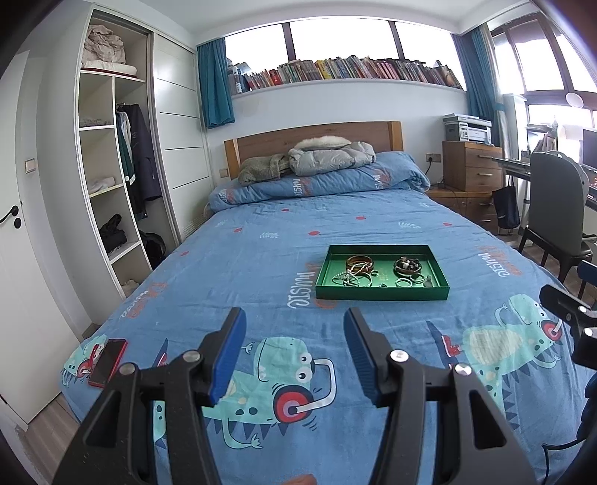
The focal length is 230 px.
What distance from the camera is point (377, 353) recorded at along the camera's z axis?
78 millimetres

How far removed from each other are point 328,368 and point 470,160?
1962 millimetres

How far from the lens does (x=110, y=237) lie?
1002 millimetres

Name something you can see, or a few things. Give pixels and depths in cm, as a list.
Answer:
- bed (261, 269): 66.6 cm

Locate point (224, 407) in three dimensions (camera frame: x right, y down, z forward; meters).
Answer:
(-0.112, 0.246, 0.288)

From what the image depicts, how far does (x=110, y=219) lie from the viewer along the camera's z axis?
111.5 cm

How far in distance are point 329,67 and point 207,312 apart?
2.113 meters

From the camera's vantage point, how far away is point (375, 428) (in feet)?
0.747

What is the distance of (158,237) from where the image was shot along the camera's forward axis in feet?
4.936

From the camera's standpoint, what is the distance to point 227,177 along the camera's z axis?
6.700ft

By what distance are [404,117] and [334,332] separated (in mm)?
2045

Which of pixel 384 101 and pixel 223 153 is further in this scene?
pixel 223 153

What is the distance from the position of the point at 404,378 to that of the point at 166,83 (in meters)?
2.034

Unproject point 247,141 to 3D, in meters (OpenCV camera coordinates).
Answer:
(-0.420, -0.970, 1.831)

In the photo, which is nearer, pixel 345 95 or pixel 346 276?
pixel 346 276

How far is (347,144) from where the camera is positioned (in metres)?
1.571

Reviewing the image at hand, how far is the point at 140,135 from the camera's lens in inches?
43.97

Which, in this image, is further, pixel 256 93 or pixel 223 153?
pixel 223 153
